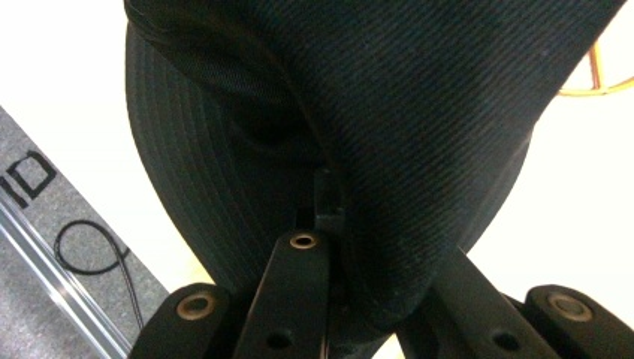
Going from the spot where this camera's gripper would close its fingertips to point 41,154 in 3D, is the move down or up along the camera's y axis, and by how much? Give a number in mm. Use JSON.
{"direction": "up", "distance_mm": 84}

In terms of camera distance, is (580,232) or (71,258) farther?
(71,258)

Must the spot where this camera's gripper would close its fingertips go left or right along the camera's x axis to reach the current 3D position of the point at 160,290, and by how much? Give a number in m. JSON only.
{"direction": "left", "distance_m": 0.479}

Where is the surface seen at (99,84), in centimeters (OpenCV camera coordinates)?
(-18.0, -7.9, 26.6)

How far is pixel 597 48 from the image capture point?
235mm

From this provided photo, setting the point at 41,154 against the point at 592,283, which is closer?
the point at 592,283

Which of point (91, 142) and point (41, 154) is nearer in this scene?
point (91, 142)

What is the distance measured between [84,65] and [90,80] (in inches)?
0.53

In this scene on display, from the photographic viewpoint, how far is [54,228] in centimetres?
97.9

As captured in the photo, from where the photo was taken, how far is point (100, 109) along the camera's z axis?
0.266 metres

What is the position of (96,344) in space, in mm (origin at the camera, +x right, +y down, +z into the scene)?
(-661, 494, 964)

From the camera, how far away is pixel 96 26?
10.41 inches

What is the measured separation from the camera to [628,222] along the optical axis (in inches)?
9.28

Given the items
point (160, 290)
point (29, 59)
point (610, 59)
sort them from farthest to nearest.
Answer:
point (160, 290), point (29, 59), point (610, 59)

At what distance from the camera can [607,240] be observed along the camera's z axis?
23.7cm

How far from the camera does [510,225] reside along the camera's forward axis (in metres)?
0.242

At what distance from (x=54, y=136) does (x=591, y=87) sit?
42.4 cm

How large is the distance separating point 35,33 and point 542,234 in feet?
1.431

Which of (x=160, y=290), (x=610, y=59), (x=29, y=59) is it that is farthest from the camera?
(x=160, y=290)

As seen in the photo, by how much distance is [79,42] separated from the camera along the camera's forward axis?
0.266 meters

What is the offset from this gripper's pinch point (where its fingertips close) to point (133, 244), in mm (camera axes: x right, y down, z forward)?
(-159, 45, 150)

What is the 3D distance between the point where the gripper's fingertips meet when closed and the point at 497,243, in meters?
0.185

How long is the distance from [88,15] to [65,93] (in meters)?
0.067

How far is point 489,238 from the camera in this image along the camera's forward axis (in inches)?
9.57

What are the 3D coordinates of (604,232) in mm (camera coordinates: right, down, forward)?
(212, 39, 237)

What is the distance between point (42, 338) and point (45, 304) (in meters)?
0.104

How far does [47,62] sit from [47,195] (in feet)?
3.077
